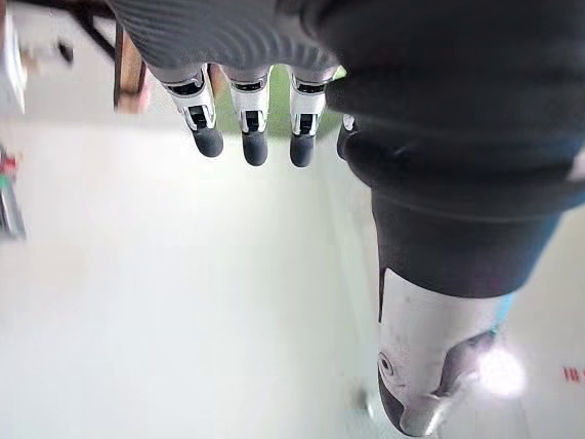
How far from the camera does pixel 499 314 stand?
0.302ft

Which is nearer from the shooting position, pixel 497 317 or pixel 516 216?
pixel 516 216

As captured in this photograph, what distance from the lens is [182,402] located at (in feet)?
4.538

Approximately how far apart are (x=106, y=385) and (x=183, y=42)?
161.1 cm

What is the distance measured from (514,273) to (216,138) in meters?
0.145

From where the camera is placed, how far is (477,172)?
66mm

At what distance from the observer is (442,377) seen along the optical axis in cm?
11.2

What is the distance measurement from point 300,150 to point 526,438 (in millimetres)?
1765

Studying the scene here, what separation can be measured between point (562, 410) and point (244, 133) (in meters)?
1.726

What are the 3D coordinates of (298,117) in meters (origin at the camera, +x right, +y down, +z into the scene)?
(0.003, -0.050, 0.156)

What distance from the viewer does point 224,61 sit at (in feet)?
0.339

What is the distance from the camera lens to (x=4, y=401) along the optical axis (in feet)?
3.637

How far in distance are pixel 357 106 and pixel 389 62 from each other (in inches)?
0.45

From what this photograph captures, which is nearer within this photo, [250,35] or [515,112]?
[515,112]

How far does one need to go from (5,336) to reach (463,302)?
166.7 cm

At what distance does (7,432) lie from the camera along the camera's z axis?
3.549ft

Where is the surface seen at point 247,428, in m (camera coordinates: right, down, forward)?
(-0.224, 1.035, 1.467)

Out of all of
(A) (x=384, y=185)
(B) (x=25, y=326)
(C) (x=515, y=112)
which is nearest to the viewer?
(C) (x=515, y=112)

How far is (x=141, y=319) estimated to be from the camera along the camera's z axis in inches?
55.79

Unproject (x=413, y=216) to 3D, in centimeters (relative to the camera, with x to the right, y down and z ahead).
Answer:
(3.1, -0.1, 8.0)

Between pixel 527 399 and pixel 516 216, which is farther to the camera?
pixel 527 399

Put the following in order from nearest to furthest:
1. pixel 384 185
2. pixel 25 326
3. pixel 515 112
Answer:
1. pixel 515 112
2. pixel 384 185
3. pixel 25 326

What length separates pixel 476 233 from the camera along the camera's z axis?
0.075 metres
